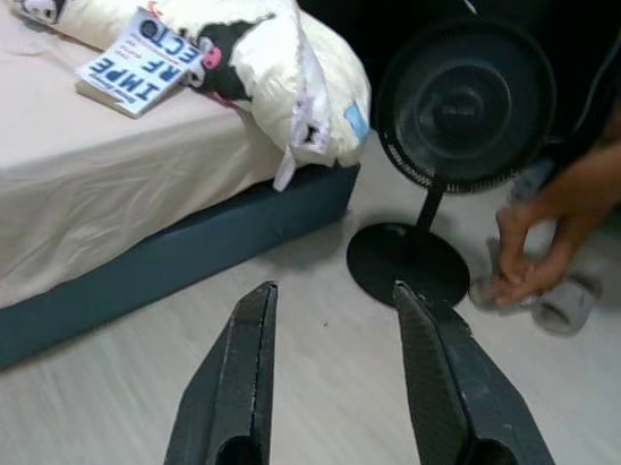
Query: What's the range from the camera to the spot at pixel x=496, y=39?
Result: roughly 88.5 cm
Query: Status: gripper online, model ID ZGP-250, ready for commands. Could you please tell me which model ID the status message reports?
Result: The reported model ID is ZGP-250.
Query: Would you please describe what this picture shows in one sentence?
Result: A gripper's two dark fingers point towards a pale floor, with a bed holding a book and a cartoon-patterned pillow or blanket on the left, and a black fan and a person's hand reaching for slippers on the right.
Query: What's the distance between the grey slipper at x=559, y=302 and the booklet at x=139, y=65?
Result: roughly 115.6 cm
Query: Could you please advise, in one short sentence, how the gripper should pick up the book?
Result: Grip it firmly across its closed edges so that the pages stay shut.
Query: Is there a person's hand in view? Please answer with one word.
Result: Yes
